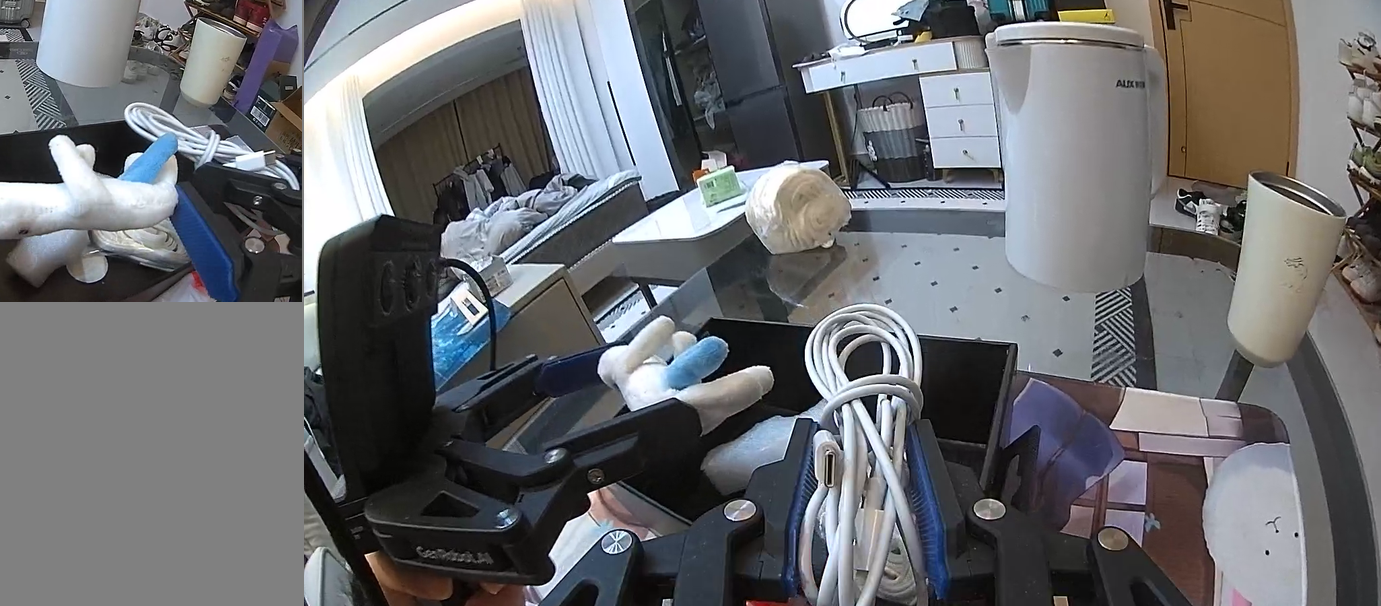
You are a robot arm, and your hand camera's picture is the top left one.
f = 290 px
The white tumbler seen at (214, 61) lies at roughly 41.1 centimetres from the camera.
Looking through the camera, the white plush airplane seen at (64, 202) is about 9.6 centimetres away.
Between the open black box seen at (13, 155) and point (198, 56), the greater distance from the camera belongs to point (198, 56).
The depth of point (259, 105) is 147.1 centimetres.
Point (264, 5) has a depth from the camera of 138.9 centimetres.
The z-distance from the camera to point (37, 54) is 40.2 centimetres.
